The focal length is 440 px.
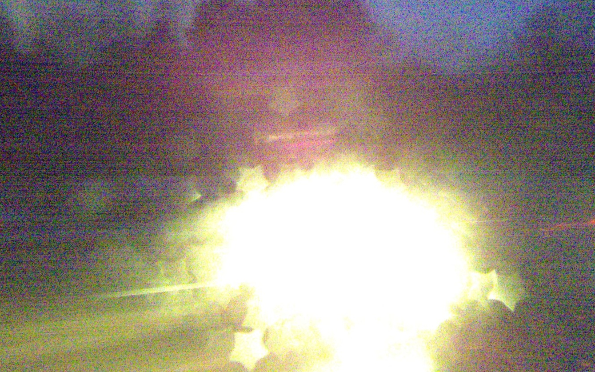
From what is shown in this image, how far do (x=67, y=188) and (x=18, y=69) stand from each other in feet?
21.3

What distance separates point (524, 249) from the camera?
16.4ft

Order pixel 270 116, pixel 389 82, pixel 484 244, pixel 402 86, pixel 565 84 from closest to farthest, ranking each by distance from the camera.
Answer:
pixel 484 244 < pixel 270 116 < pixel 389 82 < pixel 402 86 < pixel 565 84

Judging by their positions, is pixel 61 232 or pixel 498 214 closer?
pixel 498 214

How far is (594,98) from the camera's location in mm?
30479

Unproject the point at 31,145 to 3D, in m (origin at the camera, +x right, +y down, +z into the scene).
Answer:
(-7.69, -1.15, 13.04)

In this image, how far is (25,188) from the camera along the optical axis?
476 inches

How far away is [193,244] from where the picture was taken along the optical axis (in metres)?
9.86

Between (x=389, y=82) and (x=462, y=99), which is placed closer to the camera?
(x=389, y=82)

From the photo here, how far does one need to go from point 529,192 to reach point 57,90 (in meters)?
13.9

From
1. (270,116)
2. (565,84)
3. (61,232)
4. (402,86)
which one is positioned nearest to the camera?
(61,232)

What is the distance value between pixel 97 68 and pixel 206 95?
419 centimetres

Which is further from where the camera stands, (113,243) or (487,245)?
(113,243)

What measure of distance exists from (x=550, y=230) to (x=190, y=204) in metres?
10.2

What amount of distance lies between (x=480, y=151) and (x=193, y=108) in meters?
15.2

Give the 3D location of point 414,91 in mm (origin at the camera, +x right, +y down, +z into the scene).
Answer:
(5710, -4440, 20925)

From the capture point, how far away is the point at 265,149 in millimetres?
16652

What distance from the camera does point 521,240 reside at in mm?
5078

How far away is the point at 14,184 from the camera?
12.0 meters

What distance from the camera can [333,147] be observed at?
17771 mm

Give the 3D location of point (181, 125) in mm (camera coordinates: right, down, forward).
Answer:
(-3956, -2005, 15209)

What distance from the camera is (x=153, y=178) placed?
45.8ft

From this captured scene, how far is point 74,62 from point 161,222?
383 inches
